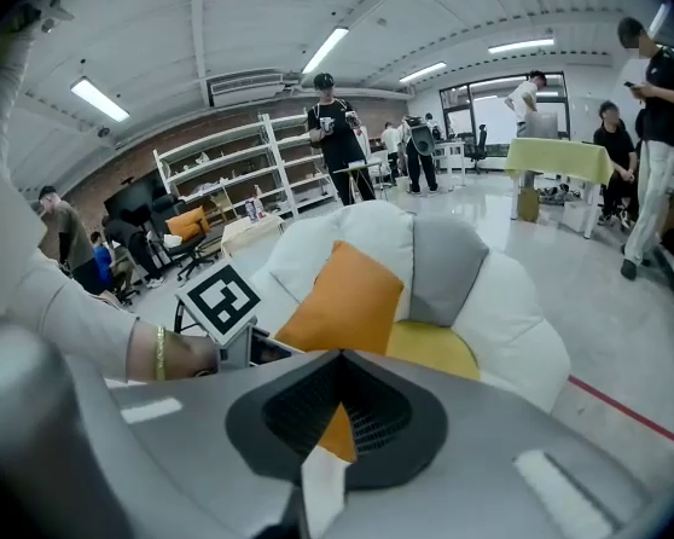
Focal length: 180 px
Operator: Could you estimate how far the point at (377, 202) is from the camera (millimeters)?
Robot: 528
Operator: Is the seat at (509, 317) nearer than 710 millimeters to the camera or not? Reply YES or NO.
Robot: YES
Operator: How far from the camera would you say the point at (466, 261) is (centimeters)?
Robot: 44.0
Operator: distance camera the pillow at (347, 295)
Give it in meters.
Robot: 0.295
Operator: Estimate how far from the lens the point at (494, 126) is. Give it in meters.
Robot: 2.970
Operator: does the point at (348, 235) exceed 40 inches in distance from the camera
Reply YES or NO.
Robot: NO
